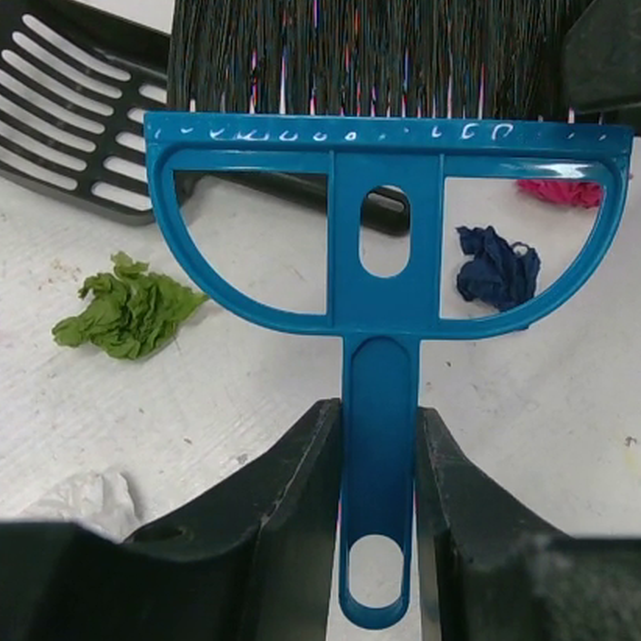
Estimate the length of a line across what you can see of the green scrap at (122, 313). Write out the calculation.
Real span ~ 4.7 cm
Endpoints: (83, 287), (166, 342)
Span in pixels = sqrt((166 - 83)**2 + (342 - 287)**2) = 100 px
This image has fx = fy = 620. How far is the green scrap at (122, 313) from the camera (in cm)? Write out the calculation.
Depth = focal length * real span / span in pixels = 620 * 4.7 / 100 = 29.1 cm
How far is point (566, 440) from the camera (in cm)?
30.3
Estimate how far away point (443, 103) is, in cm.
13.2
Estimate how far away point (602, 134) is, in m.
0.131
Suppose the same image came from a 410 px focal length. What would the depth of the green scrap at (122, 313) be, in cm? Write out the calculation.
Depth = focal length * real span / span in pixels = 410 * 4.7 / 100 = 19.3 cm
